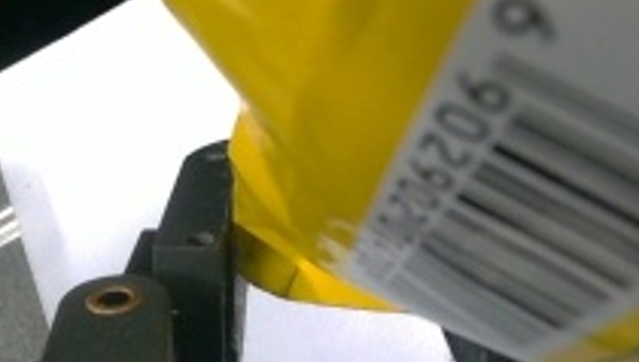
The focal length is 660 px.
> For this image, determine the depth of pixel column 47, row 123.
around 335 mm
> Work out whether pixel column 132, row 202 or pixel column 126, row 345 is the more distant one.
pixel column 132, row 202
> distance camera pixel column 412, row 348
around 223 mm
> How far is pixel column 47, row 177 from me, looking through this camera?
around 311 mm
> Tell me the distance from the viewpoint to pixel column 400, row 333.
around 227 mm
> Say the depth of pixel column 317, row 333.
around 234 mm
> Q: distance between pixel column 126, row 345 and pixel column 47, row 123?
around 297 mm
